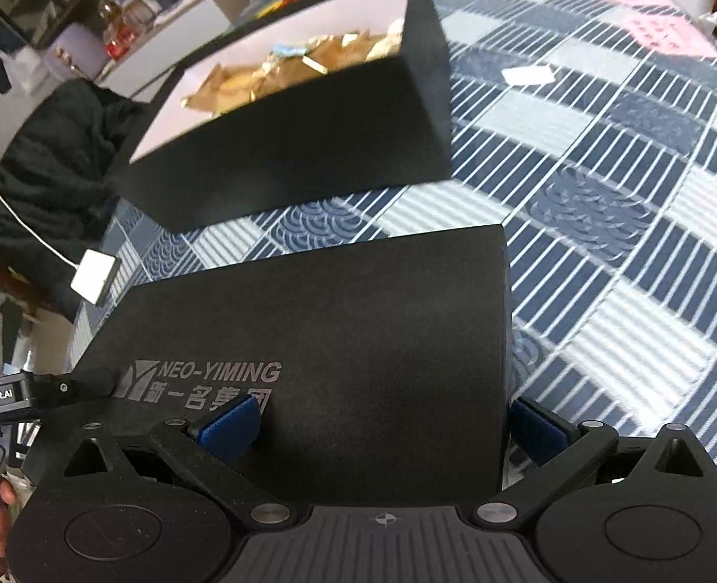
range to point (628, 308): 18.9 centimeters.
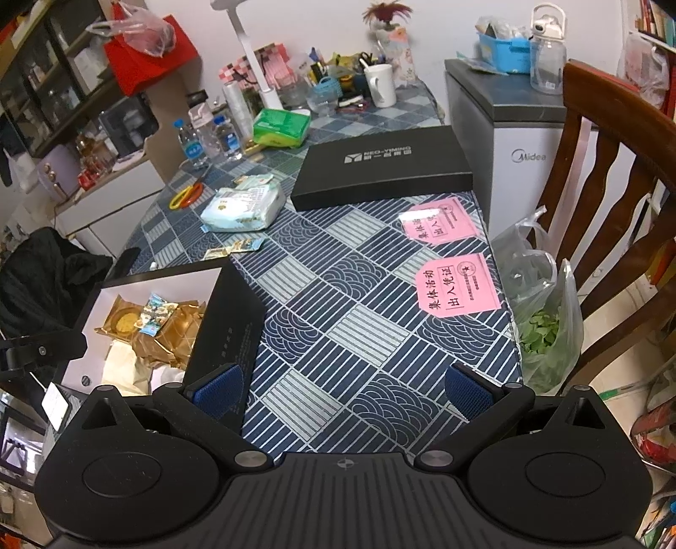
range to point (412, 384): 33.3 centimeters.
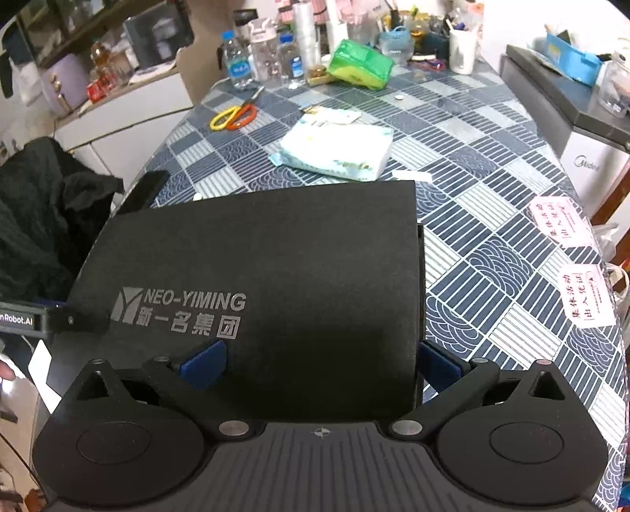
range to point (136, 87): 71.6 centimeters.
